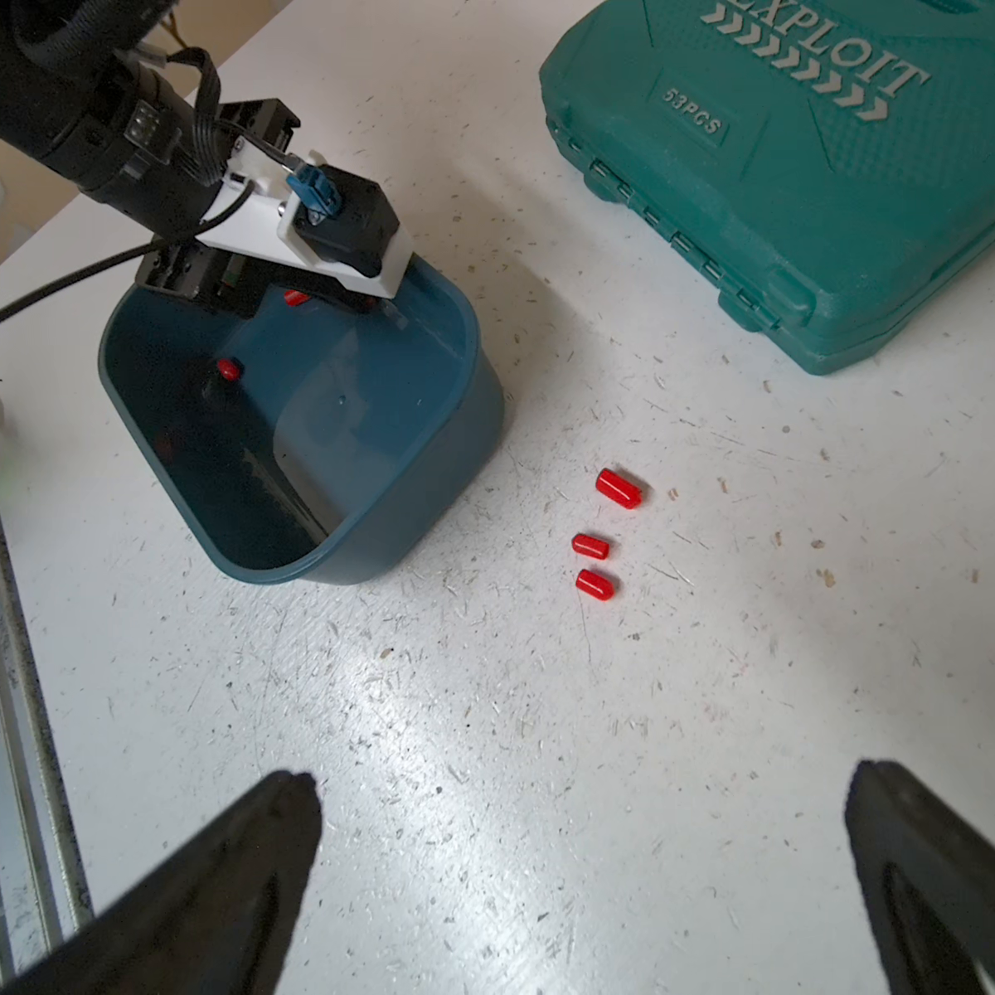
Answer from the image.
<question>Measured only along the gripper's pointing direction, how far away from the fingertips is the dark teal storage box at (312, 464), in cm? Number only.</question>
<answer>24.5</answer>
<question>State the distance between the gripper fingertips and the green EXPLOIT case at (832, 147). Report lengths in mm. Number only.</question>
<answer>274</answer>
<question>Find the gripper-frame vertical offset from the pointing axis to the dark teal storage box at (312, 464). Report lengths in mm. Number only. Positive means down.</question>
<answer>51</answer>
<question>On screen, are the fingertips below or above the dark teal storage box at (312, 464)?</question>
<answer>below</answer>
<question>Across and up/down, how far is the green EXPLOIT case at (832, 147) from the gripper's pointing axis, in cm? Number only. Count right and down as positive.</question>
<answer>11.5, -10.4</answer>
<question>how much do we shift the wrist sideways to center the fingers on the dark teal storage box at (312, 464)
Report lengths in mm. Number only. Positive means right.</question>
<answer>-159</answer>
